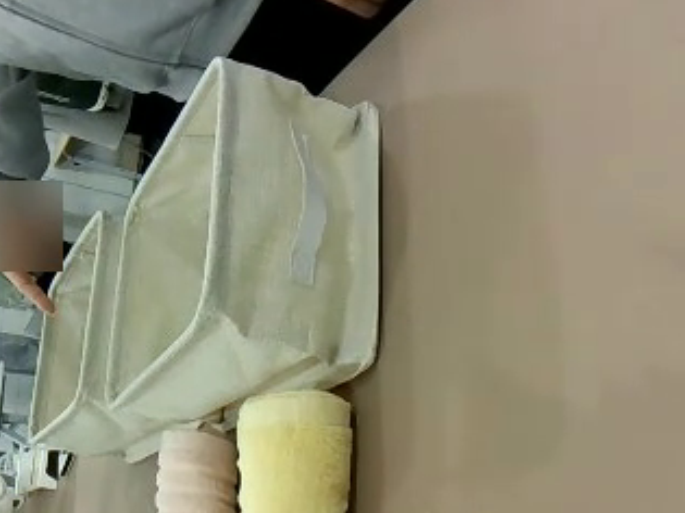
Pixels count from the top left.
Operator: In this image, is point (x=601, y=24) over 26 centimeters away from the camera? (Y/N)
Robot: Y.
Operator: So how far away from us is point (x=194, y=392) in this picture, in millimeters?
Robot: 593
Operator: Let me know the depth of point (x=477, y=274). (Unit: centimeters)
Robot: 47
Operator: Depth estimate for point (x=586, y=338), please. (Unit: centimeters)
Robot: 38
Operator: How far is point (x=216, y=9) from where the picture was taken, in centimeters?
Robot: 75
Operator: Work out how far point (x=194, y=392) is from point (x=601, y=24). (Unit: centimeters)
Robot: 39
